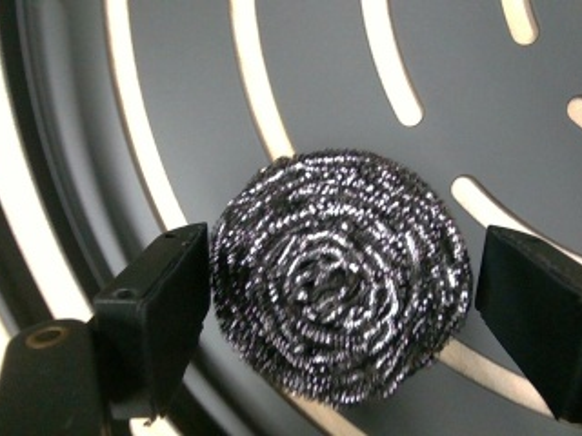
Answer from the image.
sensor-to-surface at [248, 20] distance:
5 in
farther of the surface at [537, 347] and the dark grey corner tray at [559, 55]:
The dark grey corner tray at [559, 55]
the surface at [537, 347] to the dark grey corner tray at [559, 55] dist:
4 in
d(the surface at [335, 178], the surface at [51, 206]):
4 in
the surface at [335, 178] distance to camera:
3 in
3D dist the surface at [248, 20] to the surface at [264, 93]:
1 in
